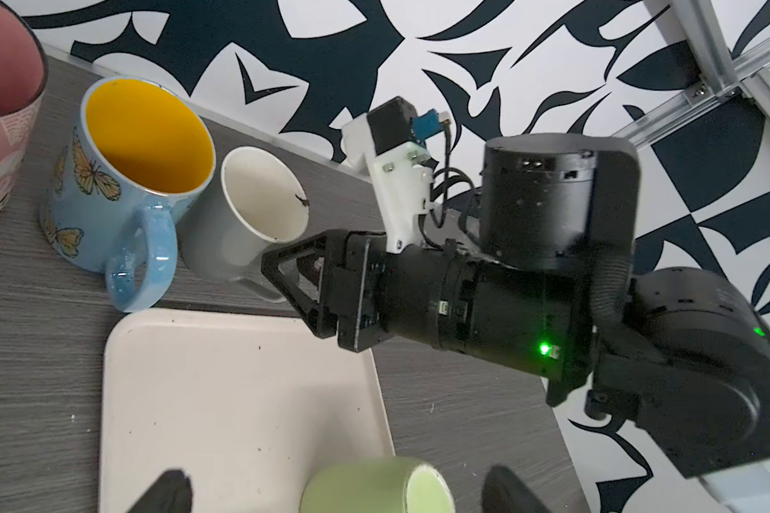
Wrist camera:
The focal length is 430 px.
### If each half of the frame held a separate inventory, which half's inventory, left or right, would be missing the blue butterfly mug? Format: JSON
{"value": "right"}

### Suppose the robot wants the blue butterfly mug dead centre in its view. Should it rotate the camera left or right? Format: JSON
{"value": "left"}

